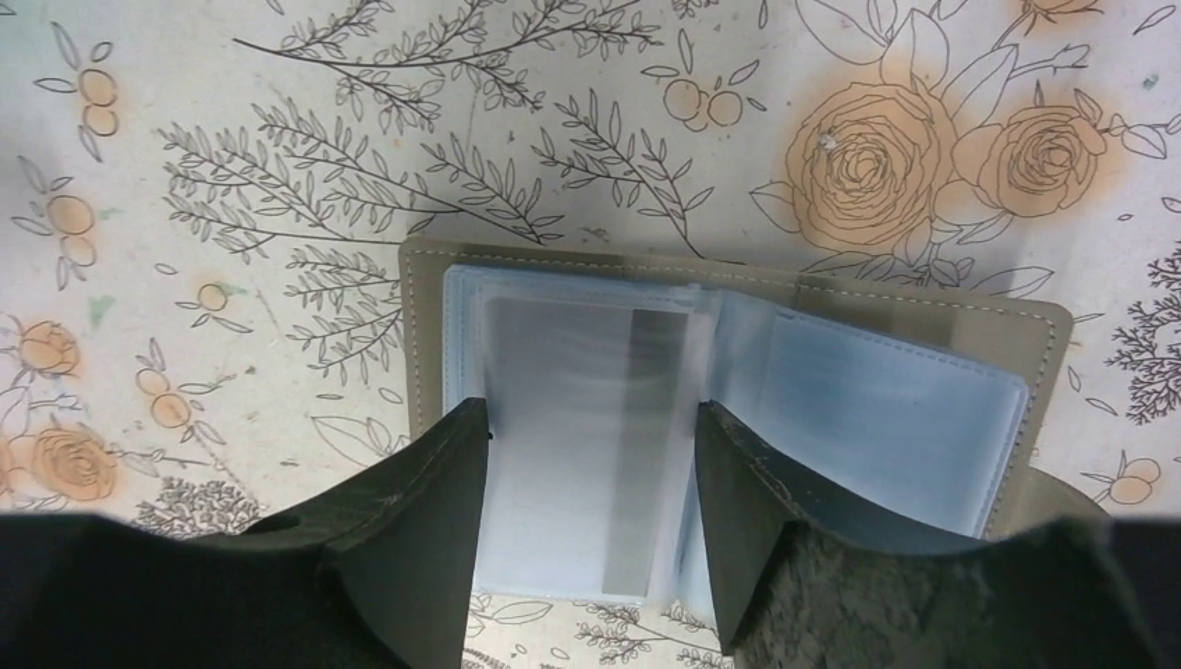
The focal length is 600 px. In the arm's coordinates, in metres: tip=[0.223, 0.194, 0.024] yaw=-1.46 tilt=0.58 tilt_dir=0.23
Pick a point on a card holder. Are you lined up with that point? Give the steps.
Card holder: at (596, 356)
Spot straight below the gripper: (594, 408)
Offset right in the picture ≈ 0.002 m
Offset up in the picture ≈ 0.015 m
Picture right, in the arm's axes = (cos(yaw), sin(yaw)) = (cos(-1.46), sin(-1.46)) = (0.111, -0.994)
Picture up, in the arm's axes = (-sin(yaw), cos(yaw)) = (0.994, 0.111)
Move = offset right · picture right + offset up · picture up = 0.002 · (0.111, -0.994) + 0.015 · (0.994, 0.111) = (0.015, 0.000) m
New position = tip + move = (0.223, 0.194) + (0.015, 0.000) = (0.238, 0.194) m
Distance to move = √(0.015² + 0.000²) = 0.015 m
Lined up (within 0.02 m)? 0.015 < 0.02, so yes
